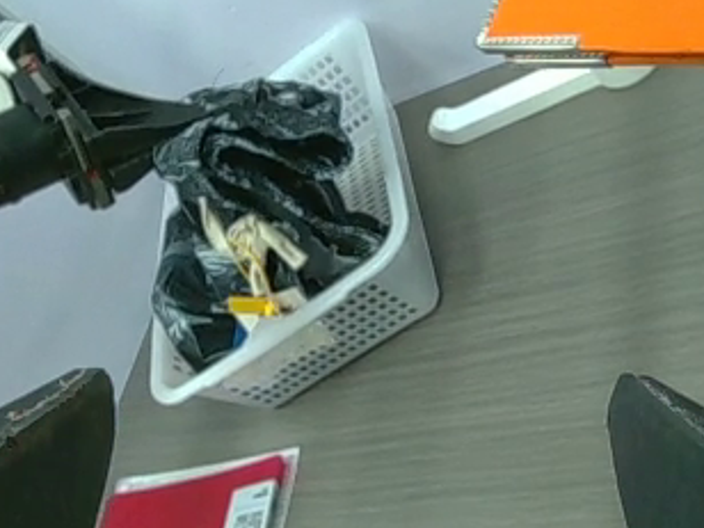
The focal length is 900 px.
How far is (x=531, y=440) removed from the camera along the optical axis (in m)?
0.589

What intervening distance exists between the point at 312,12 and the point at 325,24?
1.7 centimetres

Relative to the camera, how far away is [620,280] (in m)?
0.613

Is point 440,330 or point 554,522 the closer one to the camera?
point 554,522

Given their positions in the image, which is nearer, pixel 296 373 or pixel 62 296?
pixel 296 373

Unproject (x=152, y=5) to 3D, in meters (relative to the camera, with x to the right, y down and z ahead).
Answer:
(-0.202, -0.261, 0.917)

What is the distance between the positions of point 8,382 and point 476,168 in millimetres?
523

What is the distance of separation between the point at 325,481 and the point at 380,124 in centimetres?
28.6

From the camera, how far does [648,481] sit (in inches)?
5.08

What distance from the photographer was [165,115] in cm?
60.5

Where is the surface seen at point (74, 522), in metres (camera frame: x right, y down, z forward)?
(-0.041, 0.038, 0.131)

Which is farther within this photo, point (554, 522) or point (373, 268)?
point (373, 268)

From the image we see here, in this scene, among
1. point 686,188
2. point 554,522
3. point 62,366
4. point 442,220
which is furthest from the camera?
point 62,366

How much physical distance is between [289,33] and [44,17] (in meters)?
0.277

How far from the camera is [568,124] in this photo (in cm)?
73.9

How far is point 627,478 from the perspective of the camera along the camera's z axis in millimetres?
140

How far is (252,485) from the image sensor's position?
73.1 centimetres

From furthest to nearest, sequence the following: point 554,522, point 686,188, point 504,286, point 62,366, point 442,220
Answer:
point 62,366
point 442,220
point 504,286
point 686,188
point 554,522

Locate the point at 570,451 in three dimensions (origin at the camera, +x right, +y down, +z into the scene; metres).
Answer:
(0.139, 0.119, 0.563)

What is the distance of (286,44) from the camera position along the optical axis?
0.915 metres

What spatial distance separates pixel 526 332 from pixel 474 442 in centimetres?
8.8

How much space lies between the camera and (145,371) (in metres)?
0.970

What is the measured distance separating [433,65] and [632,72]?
235 mm
